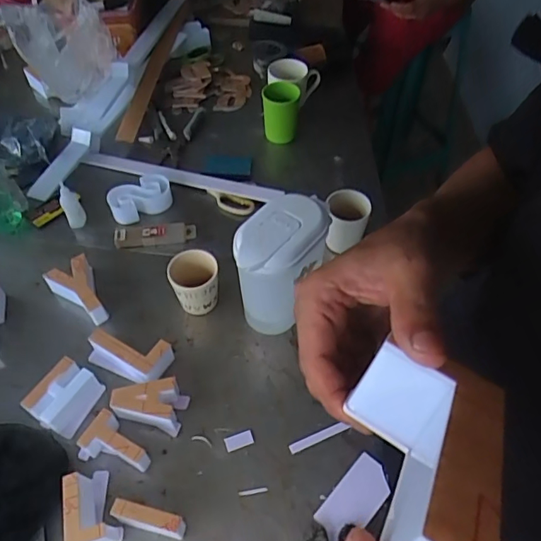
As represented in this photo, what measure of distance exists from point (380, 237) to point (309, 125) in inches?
32.18

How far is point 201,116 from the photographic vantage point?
107.8 centimetres

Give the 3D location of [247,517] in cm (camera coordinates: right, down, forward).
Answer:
(-2.8, 30.5, 60.7)

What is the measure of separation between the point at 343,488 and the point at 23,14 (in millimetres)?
1071

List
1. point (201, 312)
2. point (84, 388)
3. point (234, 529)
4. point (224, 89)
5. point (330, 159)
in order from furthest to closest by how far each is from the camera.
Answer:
point (224, 89)
point (330, 159)
point (201, 312)
point (84, 388)
point (234, 529)

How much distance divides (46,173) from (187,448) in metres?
0.577

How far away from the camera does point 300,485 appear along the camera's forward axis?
62.5 cm

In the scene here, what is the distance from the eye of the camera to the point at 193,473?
641mm

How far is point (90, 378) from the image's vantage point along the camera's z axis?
67.8 cm

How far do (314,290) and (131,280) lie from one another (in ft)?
2.037

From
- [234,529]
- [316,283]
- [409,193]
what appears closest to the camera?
[316,283]

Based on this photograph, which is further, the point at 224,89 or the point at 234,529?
the point at 224,89

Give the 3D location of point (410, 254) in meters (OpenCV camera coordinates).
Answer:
(0.072, -0.008, 0.253)

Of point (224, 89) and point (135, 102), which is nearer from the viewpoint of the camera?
point (135, 102)

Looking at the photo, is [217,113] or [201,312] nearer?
[201,312]

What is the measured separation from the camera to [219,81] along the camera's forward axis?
1.160 m

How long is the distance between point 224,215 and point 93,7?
644 millimetres

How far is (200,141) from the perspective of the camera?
102.5cm

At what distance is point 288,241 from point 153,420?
0.298 metres

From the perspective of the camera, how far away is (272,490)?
624 mm

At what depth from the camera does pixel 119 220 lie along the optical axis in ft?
2.953

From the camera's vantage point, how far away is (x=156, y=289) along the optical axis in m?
0.811

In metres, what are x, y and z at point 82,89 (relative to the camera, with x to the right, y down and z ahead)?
(-0.427, -0.411, 1.113)
